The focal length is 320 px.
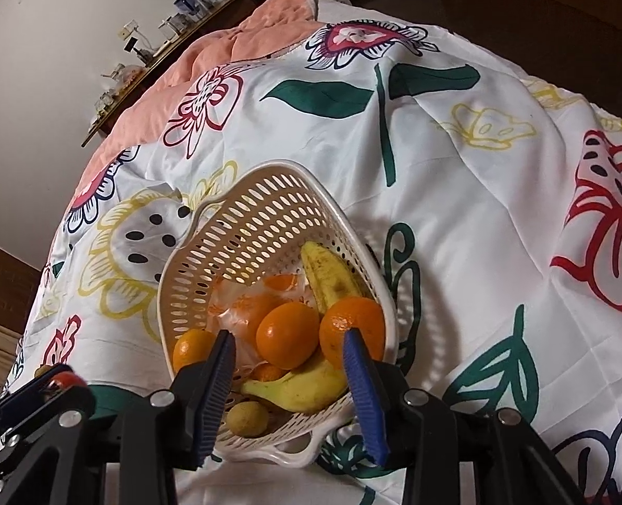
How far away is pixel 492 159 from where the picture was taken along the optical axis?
202mm

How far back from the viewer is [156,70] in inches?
75.31

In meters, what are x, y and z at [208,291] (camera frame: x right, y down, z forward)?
(-0.084, 0.032, 0.254)

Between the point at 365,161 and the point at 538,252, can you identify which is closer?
the point at 538,252

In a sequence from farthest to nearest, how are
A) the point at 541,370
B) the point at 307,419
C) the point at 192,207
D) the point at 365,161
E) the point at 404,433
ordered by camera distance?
the point at 192,207 > the point at 365,161 > the point at 307,419 > the point at 541,370 > the point at 404,433

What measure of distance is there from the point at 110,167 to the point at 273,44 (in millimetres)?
478

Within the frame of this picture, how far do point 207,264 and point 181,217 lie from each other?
129mm

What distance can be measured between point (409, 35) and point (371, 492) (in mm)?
616

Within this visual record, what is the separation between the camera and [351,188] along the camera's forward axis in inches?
9.21

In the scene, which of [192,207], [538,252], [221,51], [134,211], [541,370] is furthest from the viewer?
[221,51]

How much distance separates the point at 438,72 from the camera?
1.010 feet

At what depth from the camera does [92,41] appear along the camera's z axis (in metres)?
1.783

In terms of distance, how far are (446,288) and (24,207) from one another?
408.1 cm

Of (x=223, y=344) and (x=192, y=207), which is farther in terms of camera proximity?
(x=192, y=207)

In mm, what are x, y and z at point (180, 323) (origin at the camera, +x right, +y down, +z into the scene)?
(-104, 57, 238)

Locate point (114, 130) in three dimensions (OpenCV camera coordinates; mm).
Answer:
(-658, -419, 881)

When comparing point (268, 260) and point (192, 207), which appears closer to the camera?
point (268, 260)

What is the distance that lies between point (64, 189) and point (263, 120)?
3469mm

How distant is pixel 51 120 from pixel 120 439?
3374mm

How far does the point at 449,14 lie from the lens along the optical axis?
1385 mm

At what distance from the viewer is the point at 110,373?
191 millimetres

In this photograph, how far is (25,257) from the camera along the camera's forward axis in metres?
2.932

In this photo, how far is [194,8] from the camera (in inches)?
69.14
